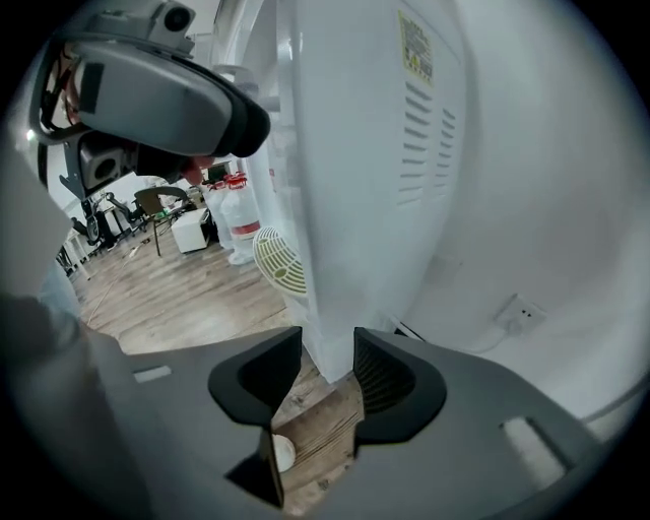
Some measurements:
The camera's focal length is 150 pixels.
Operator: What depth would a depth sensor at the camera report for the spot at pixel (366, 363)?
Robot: It's roughly 77 mm from the lens.
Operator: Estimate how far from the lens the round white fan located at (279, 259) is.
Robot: Close to 226 mm.
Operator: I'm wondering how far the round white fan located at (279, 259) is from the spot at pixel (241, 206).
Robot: Just about 781 mm.
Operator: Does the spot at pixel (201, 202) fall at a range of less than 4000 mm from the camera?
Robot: Yes
